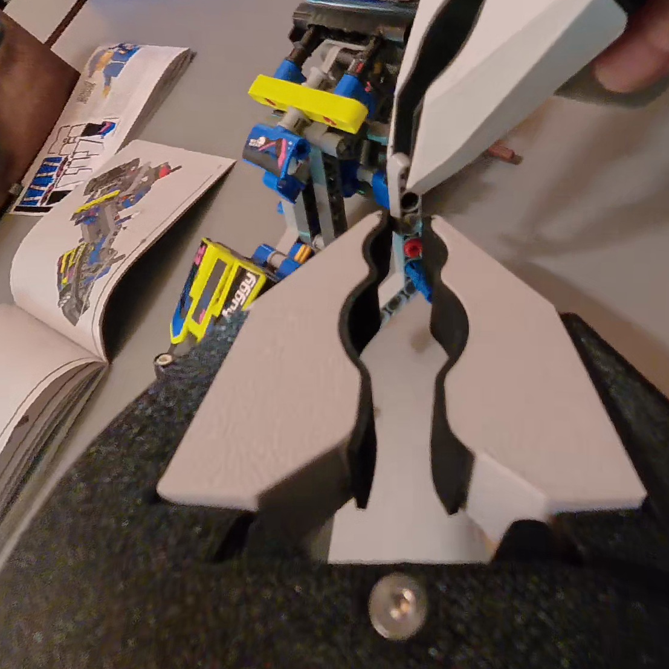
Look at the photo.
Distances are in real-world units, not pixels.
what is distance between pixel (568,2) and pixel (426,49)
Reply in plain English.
~4.2 cm
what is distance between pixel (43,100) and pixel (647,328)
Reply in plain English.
~43.2 cm
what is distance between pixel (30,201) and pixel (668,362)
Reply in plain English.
~40.3 cm
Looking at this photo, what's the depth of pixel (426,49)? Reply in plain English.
Estimated at 11.4 cm.
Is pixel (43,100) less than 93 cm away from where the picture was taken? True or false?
true
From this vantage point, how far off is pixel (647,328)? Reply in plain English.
The depth is 14.7 cm.
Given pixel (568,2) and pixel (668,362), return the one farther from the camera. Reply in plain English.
Pixel (668,362) is the farther one.
